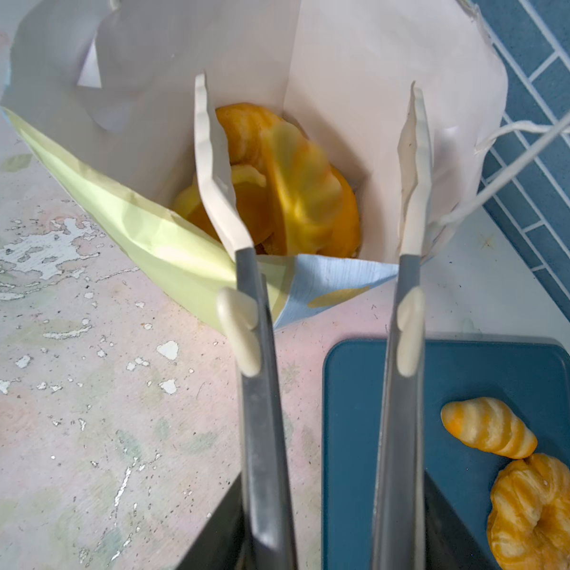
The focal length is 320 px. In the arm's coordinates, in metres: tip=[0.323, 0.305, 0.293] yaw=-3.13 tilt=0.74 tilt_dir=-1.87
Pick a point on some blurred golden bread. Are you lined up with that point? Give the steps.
Blurred golden bread: pixel (303, 193)
Going straight down, the gripper lands at: (254, 406)
Error right in the picture ≈ 0.016 m
Error up in the picture ≈ 0.150 m
Picture right, in the arm's axes = (cos(yaw), sin(yaw)) = (cos(-3.13), sin(-3.13)) = (-1.000, -0.012)
Picture up, in the arm's axes = (-sin(yaw), cos(yaw)) = (0.012, -1.000)
Move = error right × picture right + error up × picture up = 0.016 × (-1.000, -0.012) + 0.150 × (0.012, -1.000) = (-0.014, -0.150) m
Goal = tip + move = (0.323, 0.305) + (-0.014, -0.150) = (0.309, 0.155) m
Distance to move = √((-0.014)² + (-0.150)²) = 0.151 m
Lined up (within 0.02 m)? 0.151 ≥ 0.02, so no
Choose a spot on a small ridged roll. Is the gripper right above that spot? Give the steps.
Small ridged roll: pixel (487, 426)
Going straight down, the gripper lands at: (254, 406)
Error right in the picture ≈ 0.267 m
Error up in the picture ≈ -0.024 m
Picture right, in the arm's axes = (cos(yaw), sin(yaw)) = (cos(-3.13), sin(-3.13)) = (-1.000, -0.012)
Picture up, in the arm's axes = (-sin(yaw), cos(yaw)) = (0.012, -1.000)
Move = error right × picture right + error up × picture up = 0.267 × (-1.000, -0.012) + (-0.024) × (0.012, -1.000) = (-0.267, 0.021) m
Goal = tip + move = (0.323, 0.305) + (-0.267, 0.021) = (0.056, 0.326) m
Distance to move = √((-0.267)² + 0.021²) = 0.268 m
Lined up (within 0.02 m)? 0.268 ≥ 0.02, so no
